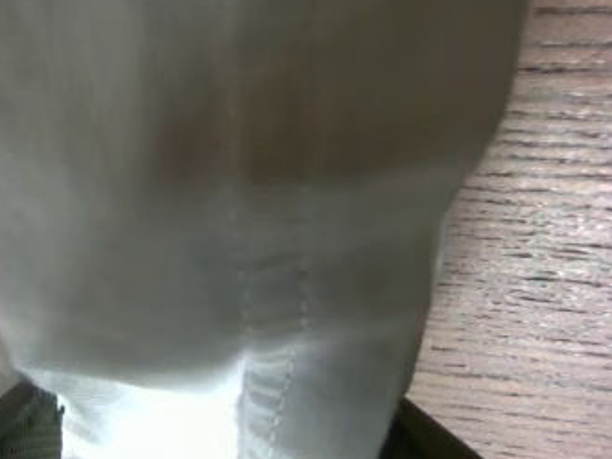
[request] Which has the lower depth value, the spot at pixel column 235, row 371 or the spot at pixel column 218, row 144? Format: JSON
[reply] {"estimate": "spot at pixel column 218, row 144"}
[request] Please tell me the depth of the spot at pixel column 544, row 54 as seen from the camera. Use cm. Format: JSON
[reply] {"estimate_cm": 6.7}
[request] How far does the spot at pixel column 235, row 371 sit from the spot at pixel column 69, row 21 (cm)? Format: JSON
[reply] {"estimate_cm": 6.0}
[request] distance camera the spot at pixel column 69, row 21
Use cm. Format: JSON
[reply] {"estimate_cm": 6.7}
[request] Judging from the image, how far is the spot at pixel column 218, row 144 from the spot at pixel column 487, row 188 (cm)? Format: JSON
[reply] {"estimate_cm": 3.3}
